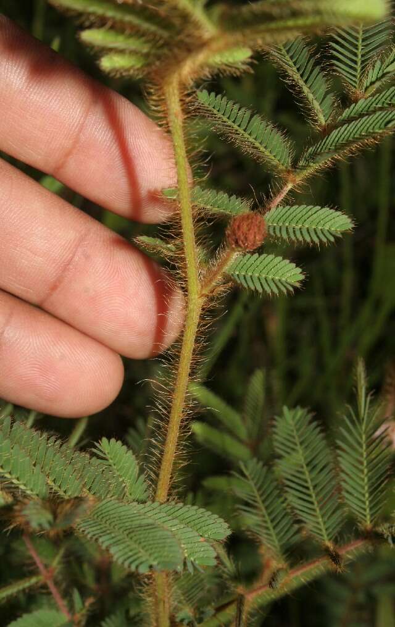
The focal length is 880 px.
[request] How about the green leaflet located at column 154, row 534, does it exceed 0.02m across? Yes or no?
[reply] No
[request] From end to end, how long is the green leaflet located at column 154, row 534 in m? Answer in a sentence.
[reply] I'd put the green leaflet located at column 154, row 534 at 0.021m.
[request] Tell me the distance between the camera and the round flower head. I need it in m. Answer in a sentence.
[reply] The round flower head sits about 0.127m away.
